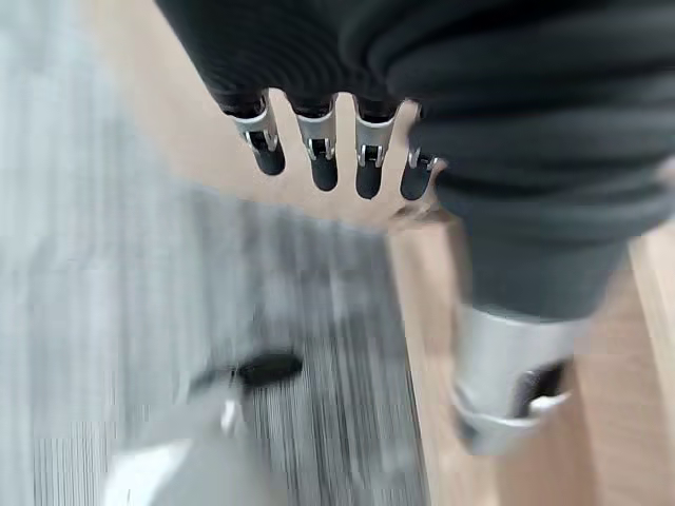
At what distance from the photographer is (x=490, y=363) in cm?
9.9

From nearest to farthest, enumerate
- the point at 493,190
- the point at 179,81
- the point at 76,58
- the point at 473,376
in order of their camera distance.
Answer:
the point at 493,190 < the point at 473,376 < the point at 179,81 < the point at 76,58

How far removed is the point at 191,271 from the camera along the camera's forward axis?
1.900ft

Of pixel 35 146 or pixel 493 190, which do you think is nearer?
pixel 493 190

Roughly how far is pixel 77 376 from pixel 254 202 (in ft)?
1.306

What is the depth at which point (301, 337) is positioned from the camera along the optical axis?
2.010 ft

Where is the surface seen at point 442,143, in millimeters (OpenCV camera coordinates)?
(18, -23, 61)

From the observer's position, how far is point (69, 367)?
1.662ft

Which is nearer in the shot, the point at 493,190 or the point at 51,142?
the point at 493,190

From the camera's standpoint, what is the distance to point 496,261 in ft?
0.233

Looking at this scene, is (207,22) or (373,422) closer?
(207,22)

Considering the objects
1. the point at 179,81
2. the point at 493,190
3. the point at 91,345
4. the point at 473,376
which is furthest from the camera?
the point at 91,345

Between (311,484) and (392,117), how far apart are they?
2.048 ft

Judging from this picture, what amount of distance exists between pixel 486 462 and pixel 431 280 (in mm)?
341

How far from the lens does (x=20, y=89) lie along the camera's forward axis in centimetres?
56.2

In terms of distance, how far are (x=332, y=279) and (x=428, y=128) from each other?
0.592m

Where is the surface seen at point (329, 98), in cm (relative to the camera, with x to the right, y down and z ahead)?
(-0.6, -6.5, 12.5)

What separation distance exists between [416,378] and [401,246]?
26.3 centimetres

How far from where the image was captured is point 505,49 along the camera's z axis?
44mm

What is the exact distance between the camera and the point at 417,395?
646 mm

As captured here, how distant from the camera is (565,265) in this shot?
0.064 meters

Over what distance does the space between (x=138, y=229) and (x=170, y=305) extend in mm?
143

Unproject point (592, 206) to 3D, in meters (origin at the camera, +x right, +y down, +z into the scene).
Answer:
(0.040, -0.011, 0.054)
